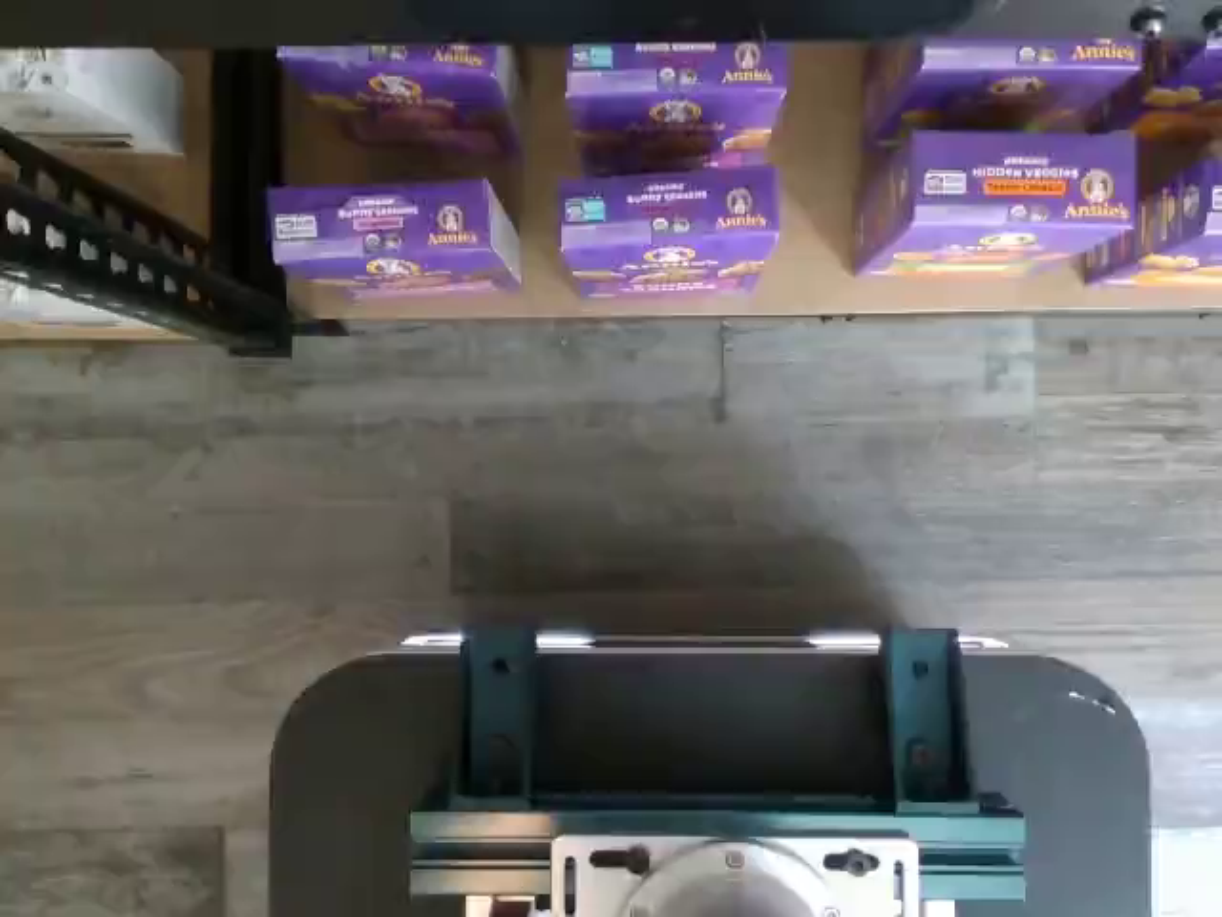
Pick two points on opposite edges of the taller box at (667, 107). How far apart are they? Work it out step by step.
True size ≈ 13.7 cm
Edges: (569, 107), (779, 107)
Apparent size = 779 - 569 = 210 px
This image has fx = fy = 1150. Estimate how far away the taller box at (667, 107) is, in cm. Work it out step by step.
Depth = focal length * true size / apparent size = 1150 * 13.7 / 210 = 75.0 cm
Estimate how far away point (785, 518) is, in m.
1.00
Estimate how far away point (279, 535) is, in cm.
101.9
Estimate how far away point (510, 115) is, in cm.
83.2
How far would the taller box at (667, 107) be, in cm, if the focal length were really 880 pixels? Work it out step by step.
Depth = focal length * true size / apparent size = 880 * 13.7 / 210 = 57.4 cm
